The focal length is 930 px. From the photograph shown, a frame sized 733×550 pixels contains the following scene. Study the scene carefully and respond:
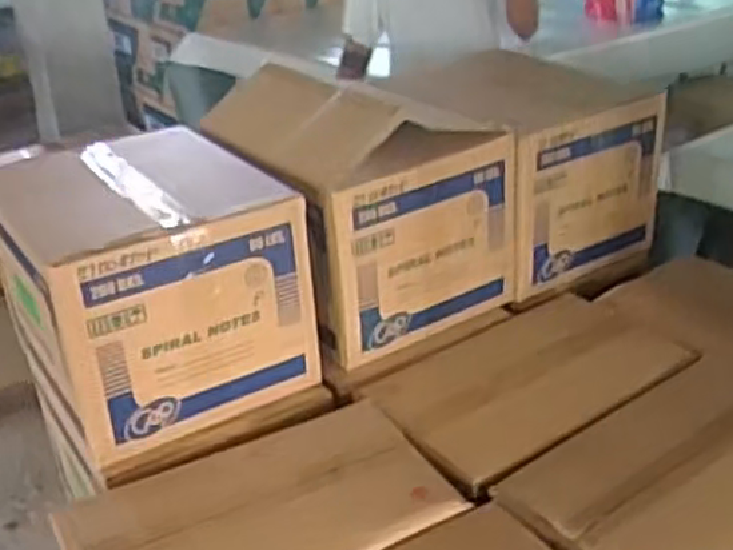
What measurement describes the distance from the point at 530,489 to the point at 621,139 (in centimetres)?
78.5

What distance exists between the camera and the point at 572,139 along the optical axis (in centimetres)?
165.7

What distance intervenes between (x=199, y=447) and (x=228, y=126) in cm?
62.4

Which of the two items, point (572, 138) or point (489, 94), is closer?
point (572, 138)

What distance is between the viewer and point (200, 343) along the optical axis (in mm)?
1357

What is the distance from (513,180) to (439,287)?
0.228m

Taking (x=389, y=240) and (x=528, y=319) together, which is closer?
(x=389, y=240)

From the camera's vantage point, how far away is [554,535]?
1.140 meters

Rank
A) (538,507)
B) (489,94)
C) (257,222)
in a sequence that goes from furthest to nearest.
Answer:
(489,94), (257,222), (538,507)

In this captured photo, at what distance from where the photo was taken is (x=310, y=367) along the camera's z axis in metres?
1.479

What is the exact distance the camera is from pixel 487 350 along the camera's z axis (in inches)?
64.38

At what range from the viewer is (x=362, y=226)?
1461 millimetres

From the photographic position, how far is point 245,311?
54.29 inches

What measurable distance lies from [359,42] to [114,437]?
171.6 centimetres

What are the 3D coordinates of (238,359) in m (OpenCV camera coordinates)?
(-0.194, 0.129, 1.405)

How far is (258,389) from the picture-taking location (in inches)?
57.02

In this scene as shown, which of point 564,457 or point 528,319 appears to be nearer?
point 564,457

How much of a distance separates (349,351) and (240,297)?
252 mm

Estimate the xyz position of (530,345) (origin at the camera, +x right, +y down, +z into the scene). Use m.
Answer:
(0.291, 0.124, 1.641)

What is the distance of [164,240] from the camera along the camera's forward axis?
4.121ft

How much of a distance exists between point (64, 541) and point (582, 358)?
88.5 cm

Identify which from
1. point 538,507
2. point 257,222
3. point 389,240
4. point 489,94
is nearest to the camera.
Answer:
point 538,507

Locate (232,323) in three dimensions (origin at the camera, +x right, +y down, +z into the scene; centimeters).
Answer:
(-19.8, 7.2, 137.4)
